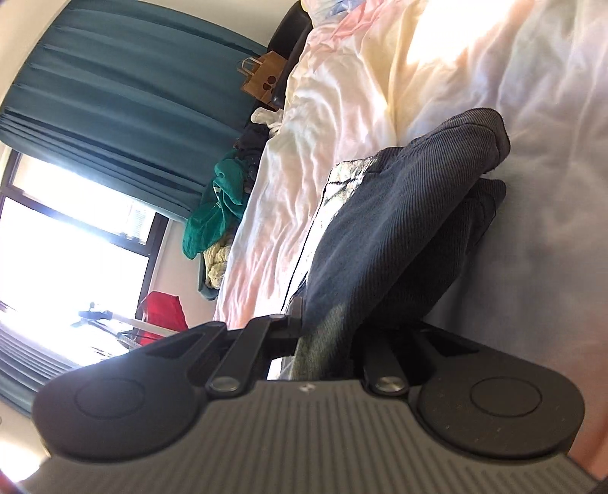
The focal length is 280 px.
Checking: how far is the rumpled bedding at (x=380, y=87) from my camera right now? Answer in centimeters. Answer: Approximately 31 cm
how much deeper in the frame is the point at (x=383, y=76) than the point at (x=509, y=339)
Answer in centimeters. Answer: Approximately 21 cm
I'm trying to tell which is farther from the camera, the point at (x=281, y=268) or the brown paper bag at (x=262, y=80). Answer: The brown paper bag at (x=262, y=80)
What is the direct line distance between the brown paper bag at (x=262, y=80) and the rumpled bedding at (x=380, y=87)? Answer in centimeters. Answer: Approximately 133 cm
